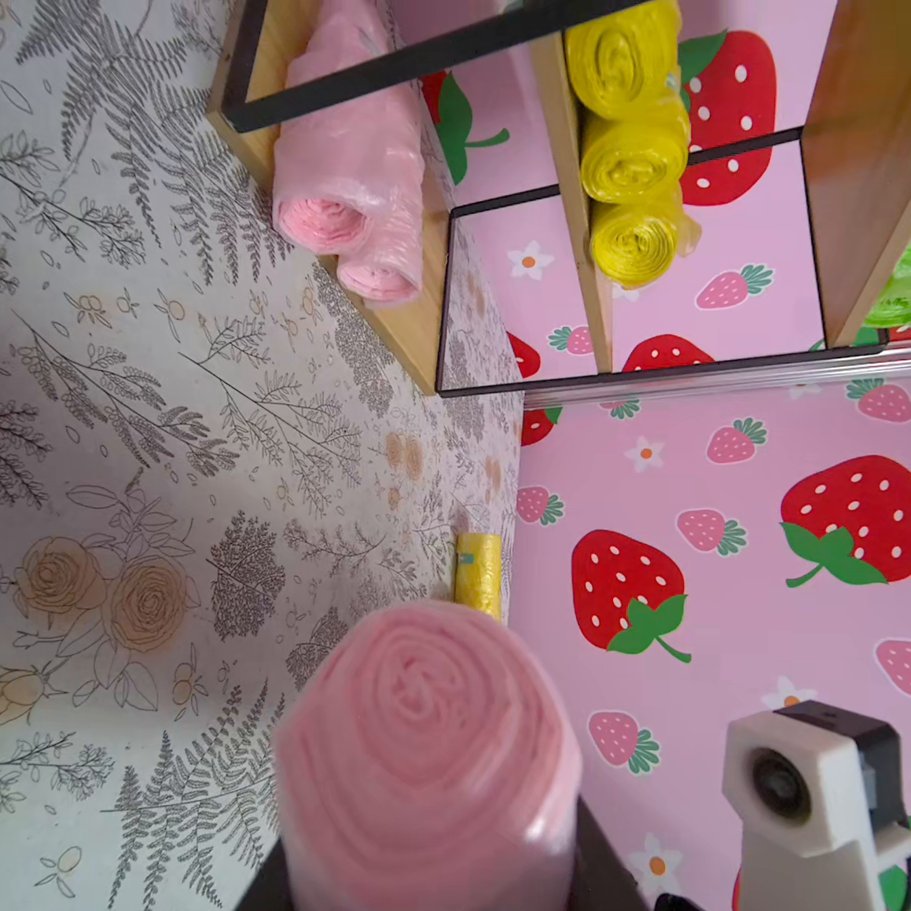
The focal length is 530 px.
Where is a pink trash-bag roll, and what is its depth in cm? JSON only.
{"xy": [429, 764], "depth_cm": 7.4}
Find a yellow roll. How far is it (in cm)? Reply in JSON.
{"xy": [622, 47], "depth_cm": 22.7}
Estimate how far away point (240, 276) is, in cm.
28.3
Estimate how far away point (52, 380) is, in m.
0.193
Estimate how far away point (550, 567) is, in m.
0.831
